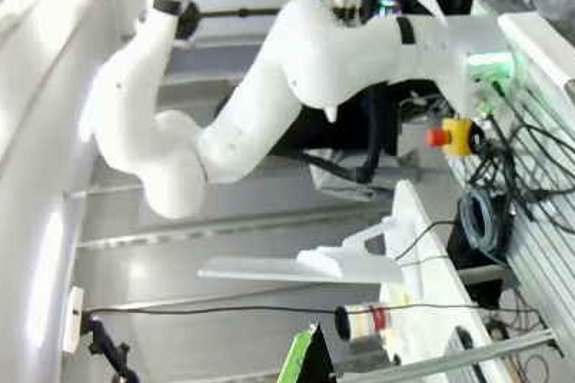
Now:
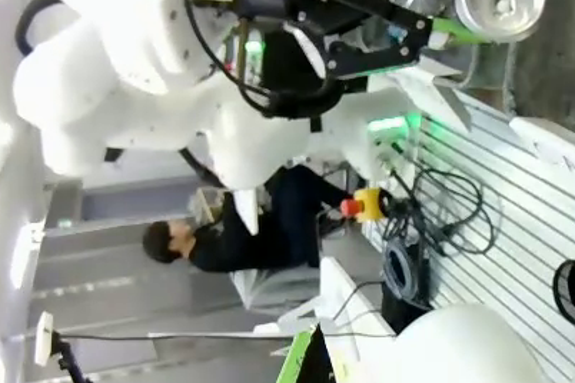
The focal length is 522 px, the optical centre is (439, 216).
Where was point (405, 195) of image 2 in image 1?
[499, 140]
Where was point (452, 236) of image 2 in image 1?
[545, 202]
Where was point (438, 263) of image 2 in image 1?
[523, 224]
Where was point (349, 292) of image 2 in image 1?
[422, 227]
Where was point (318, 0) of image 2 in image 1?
moved
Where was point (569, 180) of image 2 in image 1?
out of view
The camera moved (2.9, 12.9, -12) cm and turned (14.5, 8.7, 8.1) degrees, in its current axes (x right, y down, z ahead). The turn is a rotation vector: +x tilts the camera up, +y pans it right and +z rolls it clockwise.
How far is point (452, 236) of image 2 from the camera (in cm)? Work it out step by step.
Match in image 1: (545, 202)
Lens distortion: small
With the camera's turn undone = (545, 202) rotated by (-14.5, -8.7, -8.1) degrees = (472, 326)
Disparity in y = 326 - 236 = 90 px
Pixels from centre = 326 - 216 = 110 px
Depth = (focal length × move down - pixels from centre × move ahead) / disparity = (522 × 12.9 - 110 × (-12)) / 90 = (6733.8 - (-1320)) / 90 = 8053.8 / 90 = 89.5 cm
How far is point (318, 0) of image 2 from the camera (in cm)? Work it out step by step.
Match in image 1: it moved, so can't triangulate
Estimated depth ≈ 29.5 cm
